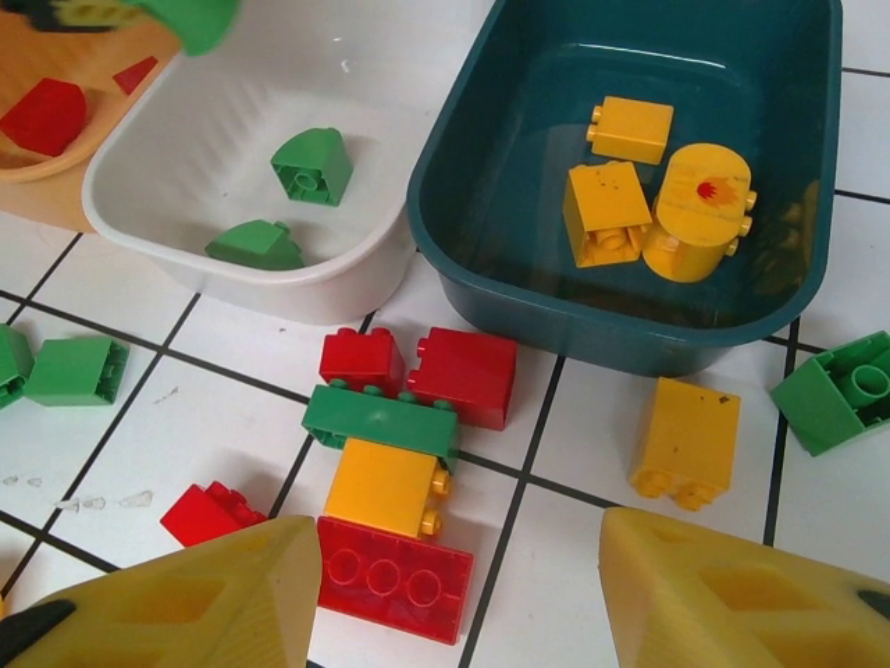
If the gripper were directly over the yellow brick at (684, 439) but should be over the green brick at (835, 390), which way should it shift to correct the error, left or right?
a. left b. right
b. right
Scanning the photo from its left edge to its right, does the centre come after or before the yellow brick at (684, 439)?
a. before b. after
a. before
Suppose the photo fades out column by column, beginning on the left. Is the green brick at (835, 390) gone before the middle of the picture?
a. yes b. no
b. no
